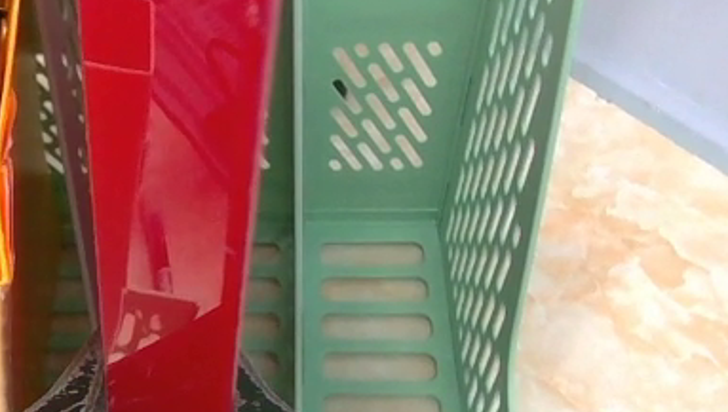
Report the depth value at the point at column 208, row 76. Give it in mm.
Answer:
Roughly 61 millimeters
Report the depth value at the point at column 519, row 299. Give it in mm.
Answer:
Roughly 308 millimeters
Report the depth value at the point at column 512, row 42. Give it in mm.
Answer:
Roughly 322 millimeters
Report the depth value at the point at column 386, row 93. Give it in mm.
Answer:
Roughly 398 millimeters
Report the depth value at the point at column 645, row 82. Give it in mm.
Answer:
Roughly 586 millimeters
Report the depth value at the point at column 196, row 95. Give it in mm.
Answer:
Roughly 62 millimeters
